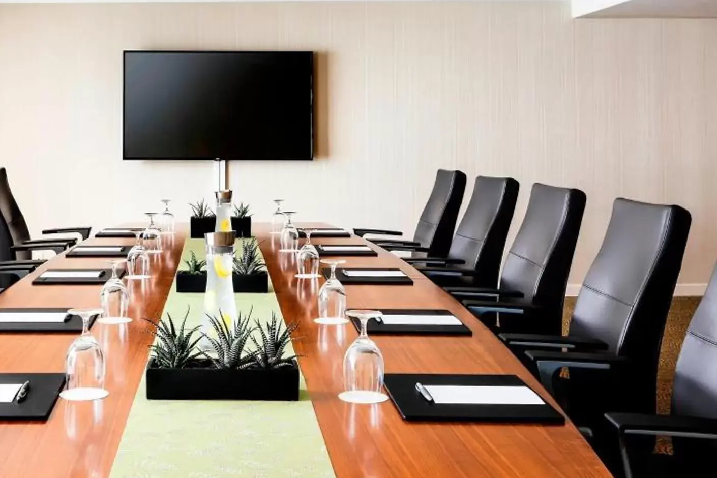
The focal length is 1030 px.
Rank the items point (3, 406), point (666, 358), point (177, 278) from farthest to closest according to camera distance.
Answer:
point (666, 358) → point (177, 278) → point (3, 406)

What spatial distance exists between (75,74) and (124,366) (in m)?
6.18

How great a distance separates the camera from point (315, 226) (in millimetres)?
6387

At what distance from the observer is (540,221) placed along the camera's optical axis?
155 inches

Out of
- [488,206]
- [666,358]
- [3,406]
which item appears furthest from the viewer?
[666,358]

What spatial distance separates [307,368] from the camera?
222 centimetres

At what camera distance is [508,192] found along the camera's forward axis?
4623 mm

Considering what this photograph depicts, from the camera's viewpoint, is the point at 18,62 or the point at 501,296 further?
the point at 18,62

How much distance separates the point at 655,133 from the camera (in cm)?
859

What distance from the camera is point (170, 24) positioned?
8.02 metres

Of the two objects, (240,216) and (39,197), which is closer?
(240,216)

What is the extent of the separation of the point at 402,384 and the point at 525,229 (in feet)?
6.83

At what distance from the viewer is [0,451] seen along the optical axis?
157 cm

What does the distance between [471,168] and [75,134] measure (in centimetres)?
314

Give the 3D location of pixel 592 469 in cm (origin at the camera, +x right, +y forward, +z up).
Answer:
(35, 160, -35)

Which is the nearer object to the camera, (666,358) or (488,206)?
(488,206)

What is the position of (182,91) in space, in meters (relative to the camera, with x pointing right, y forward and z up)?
(-1.37, 7.95, 1.14)

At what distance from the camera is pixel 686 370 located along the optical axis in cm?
242

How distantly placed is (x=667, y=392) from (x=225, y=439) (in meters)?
4.09

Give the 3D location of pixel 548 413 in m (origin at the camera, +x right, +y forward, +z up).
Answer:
(0.34, 1.89, -0.32)

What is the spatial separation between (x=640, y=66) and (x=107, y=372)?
7.14 meters

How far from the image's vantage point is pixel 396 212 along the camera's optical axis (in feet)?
27.5

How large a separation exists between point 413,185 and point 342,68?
1.07m
